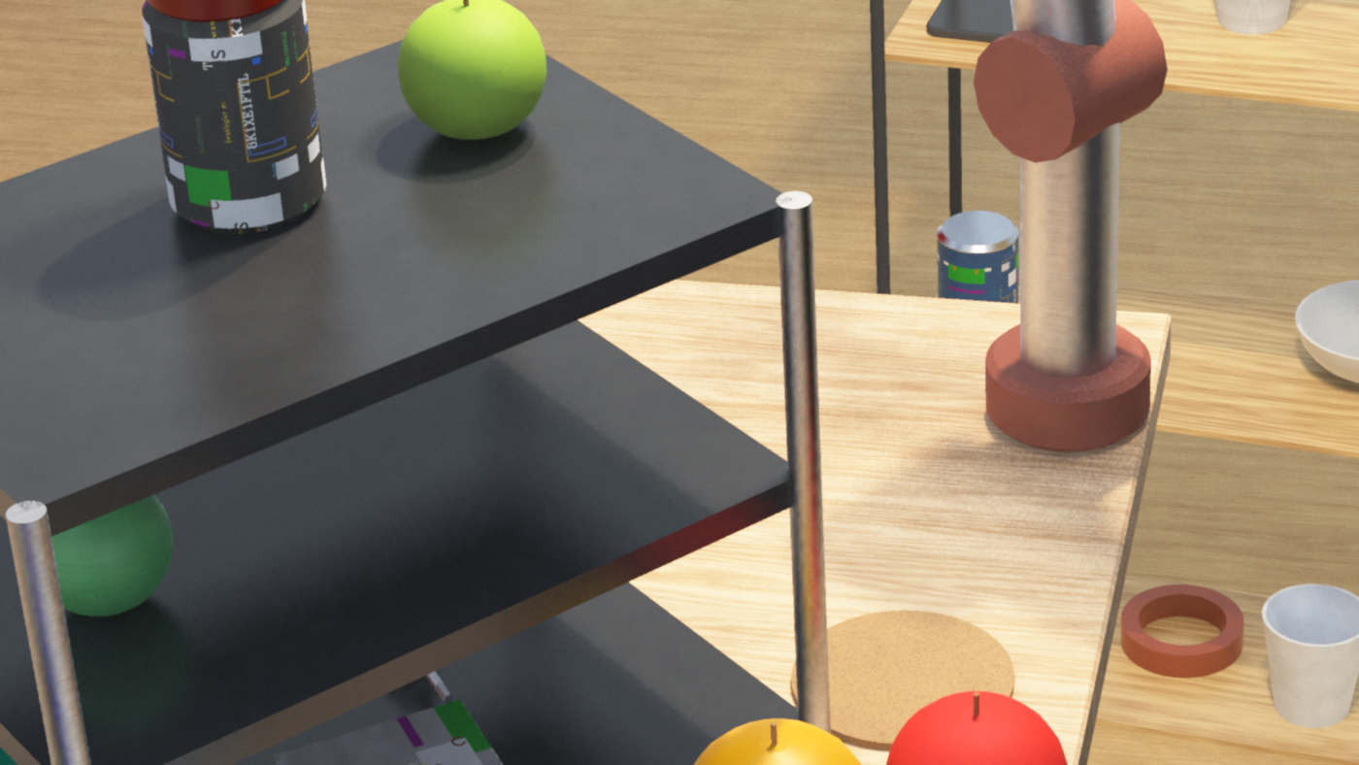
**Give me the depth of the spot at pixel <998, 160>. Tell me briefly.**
Looks like 383 cm.

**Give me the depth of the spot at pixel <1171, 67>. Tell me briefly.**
Looks like 266 cm.

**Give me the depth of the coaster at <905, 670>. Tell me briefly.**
Looks like 159 cm.

